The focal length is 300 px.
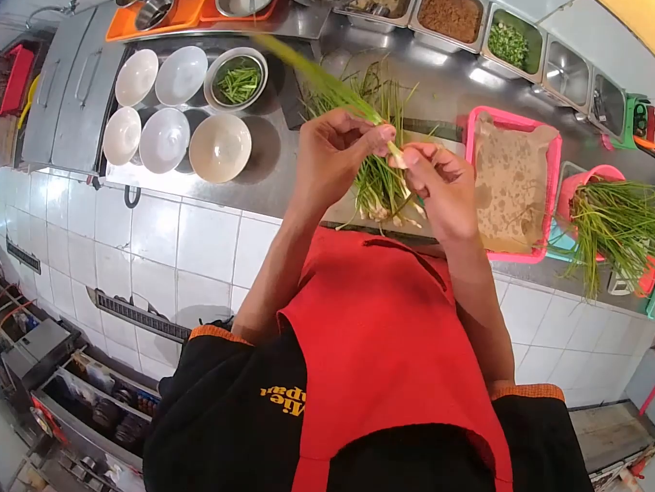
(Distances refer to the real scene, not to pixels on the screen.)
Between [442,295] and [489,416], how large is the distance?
19.2cm

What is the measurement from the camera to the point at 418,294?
0.367 meters

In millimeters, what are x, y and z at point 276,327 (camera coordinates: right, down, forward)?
(-69, 107, 382)

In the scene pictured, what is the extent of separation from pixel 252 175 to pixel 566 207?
0.757 meters

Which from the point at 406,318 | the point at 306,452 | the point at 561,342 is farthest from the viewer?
the point at 561,342

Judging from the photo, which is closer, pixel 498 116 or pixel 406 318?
pixel 406 318

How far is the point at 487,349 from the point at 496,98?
60.7 centimetres

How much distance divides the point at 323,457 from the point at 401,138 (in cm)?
58.9

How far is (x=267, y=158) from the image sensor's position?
679 mm

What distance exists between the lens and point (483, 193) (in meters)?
0.624

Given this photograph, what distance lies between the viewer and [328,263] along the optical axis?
0.407m

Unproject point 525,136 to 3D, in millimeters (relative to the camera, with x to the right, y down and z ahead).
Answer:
(474, -282, 579)

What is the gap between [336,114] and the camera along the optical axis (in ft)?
0.996

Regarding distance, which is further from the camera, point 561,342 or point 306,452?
point 561,342

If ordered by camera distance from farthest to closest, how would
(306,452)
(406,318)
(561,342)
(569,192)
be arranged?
(561,342), (569,192), (406,318), (306,452)

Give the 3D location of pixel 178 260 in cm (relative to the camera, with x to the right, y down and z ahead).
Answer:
(-93.9, 8.1, 170.2)

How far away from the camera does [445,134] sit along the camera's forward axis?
0.603 m

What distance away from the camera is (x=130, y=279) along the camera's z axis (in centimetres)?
177.6

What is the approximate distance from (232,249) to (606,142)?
1782 mm

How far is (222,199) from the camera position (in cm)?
68.2

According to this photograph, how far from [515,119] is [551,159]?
0.145 m

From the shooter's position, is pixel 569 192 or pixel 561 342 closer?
pixel 569 192

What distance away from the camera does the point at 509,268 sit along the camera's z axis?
26.56 inches
